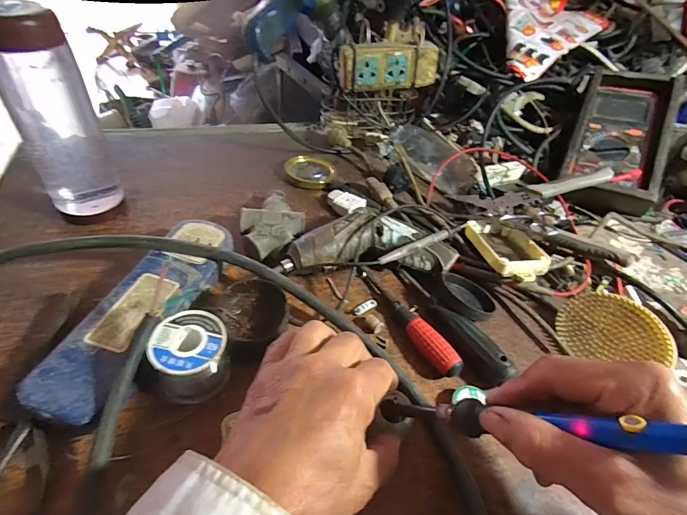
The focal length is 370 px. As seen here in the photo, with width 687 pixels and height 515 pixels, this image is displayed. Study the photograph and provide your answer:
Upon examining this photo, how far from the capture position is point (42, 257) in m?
0.349

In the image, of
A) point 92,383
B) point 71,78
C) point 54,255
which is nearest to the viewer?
point 92,383

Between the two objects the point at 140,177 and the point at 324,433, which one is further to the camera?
the point at 140,177

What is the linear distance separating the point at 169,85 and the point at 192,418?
2357mm

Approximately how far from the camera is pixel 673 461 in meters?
0.167

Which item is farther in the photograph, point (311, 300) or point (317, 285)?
point (317, 285)

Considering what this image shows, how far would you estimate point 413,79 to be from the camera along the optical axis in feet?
1.734

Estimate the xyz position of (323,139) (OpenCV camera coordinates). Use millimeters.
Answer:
(-31, -179, 568)

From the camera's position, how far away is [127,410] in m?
0.274

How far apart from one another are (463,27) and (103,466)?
741mm

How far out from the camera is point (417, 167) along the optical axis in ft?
1.794

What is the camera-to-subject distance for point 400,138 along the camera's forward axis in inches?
22.14

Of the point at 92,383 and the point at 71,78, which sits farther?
the point at 71,78

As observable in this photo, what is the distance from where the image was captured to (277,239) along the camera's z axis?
1.256 ft

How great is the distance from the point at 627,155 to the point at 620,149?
1.2 centimetres

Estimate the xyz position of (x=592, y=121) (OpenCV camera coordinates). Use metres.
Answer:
(0.344, -0.188, 0.517)

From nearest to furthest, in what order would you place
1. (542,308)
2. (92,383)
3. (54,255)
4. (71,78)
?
(92,383)
(71,78)
(54,255)
(542,308)

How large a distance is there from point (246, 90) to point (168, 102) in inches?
16.50

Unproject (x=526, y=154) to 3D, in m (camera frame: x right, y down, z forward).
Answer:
(0.259, -0.146, 0.530)

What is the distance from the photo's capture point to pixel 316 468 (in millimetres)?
191

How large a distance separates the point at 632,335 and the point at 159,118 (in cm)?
191.8

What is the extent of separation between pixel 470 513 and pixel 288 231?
28.5 centimetres

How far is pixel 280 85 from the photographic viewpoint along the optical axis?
1.013 m
